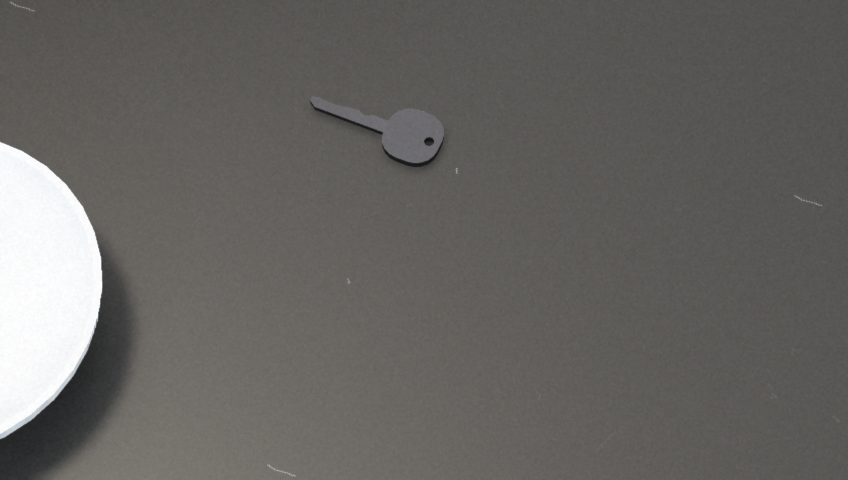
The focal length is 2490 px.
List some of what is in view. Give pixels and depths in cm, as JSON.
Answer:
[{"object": "key", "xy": [395, 131], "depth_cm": 100.1}]

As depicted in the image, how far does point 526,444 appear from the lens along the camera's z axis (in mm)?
944

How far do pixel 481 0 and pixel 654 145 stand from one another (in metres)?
0.097

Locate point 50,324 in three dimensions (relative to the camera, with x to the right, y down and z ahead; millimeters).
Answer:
(-144, 33, 960)

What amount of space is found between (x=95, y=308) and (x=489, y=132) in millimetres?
180

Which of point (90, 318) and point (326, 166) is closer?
point (90, 318)

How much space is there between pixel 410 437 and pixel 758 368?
136 millimetres

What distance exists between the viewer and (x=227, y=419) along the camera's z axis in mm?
950

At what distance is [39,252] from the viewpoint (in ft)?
3.187

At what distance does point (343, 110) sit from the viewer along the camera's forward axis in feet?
3.300

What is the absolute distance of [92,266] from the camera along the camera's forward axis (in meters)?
0.942

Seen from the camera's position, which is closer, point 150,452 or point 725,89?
point 150,452

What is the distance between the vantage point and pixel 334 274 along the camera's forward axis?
97.7 centimetres

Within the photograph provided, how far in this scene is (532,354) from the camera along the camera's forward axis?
3.150 ft

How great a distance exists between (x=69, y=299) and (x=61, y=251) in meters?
0.020

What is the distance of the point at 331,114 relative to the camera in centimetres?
100.6

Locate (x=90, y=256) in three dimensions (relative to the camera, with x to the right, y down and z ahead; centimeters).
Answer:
(-12.6, 0.6, 94.4)
